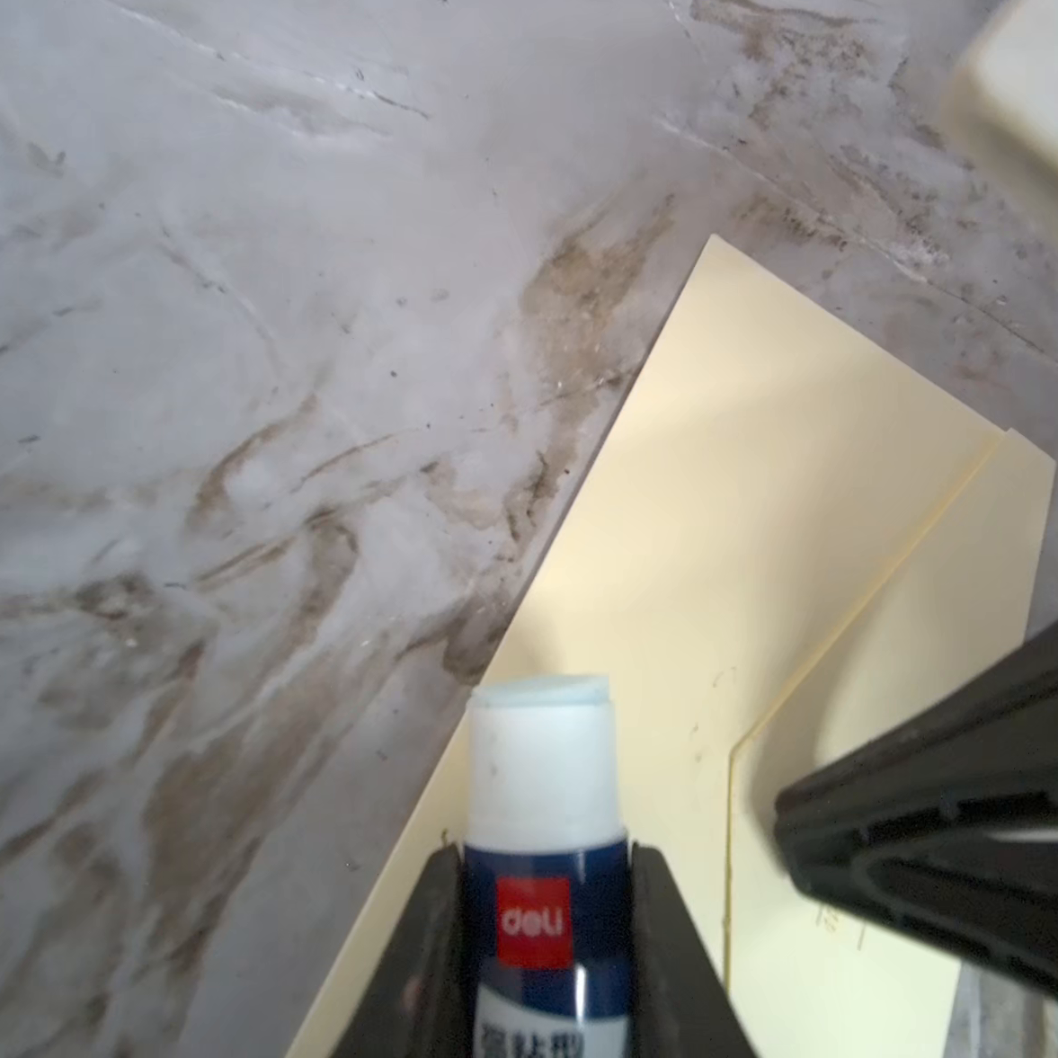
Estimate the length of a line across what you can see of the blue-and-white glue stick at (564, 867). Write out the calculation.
True span ≈ 2.3 cm
Edge pixels: (465, 871), (629, 865)
Span in pixels = √((629 − 465)² + (871 − 865)²) = 164 px
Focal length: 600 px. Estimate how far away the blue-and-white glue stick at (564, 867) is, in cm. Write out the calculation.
Distance from the camera = focal length × true span ÷ span in pixels = 600 × 2.3 ÷ 164 = 8.4 cm
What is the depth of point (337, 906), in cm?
9.9
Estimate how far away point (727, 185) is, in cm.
16.4
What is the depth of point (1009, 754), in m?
0.08
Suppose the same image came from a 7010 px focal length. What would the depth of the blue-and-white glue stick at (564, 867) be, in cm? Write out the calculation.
Distance from the camera = focal length × true span ÷ span in pixels = 7010 × 2.3 ÷ 164 = 98.3 cm
